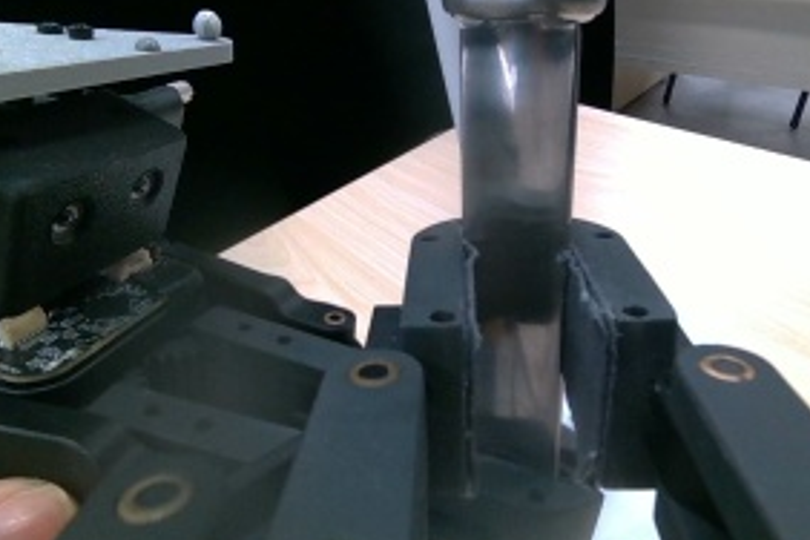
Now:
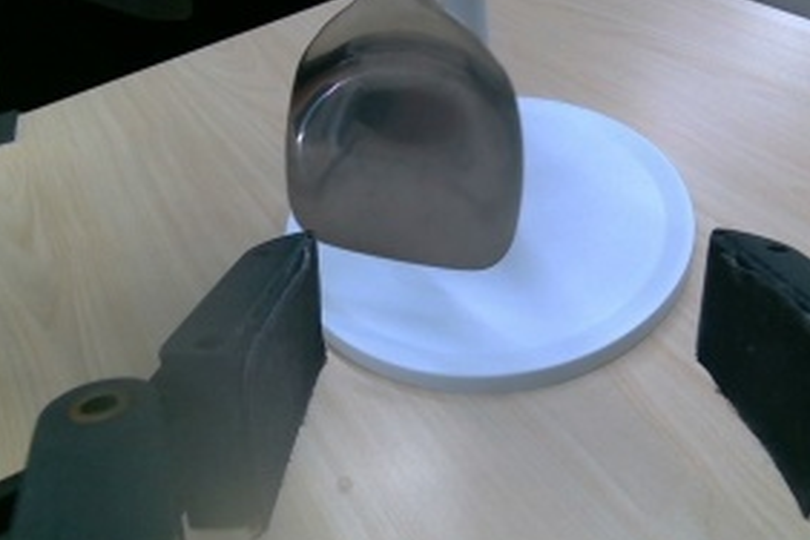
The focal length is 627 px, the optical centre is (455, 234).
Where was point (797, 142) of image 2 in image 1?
[800, 283]
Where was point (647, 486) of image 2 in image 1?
out of view
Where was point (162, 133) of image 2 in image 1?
hidden
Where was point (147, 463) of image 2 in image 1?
on the gripper
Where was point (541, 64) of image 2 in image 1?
hidden
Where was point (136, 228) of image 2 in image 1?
hidden
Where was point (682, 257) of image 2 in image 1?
hidden
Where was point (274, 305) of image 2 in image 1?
on the gripper
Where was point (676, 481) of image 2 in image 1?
out of view
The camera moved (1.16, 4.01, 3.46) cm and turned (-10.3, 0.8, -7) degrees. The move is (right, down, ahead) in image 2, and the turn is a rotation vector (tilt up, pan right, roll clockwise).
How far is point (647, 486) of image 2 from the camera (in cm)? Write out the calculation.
Same point in image 1: out of view, so can't triangulate
Estimated depth ≈ 22.5 cm
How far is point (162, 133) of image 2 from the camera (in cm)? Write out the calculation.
Same point in image 1: hidden, so can't triangulate
Estimated depth ≈ 43.6 cm
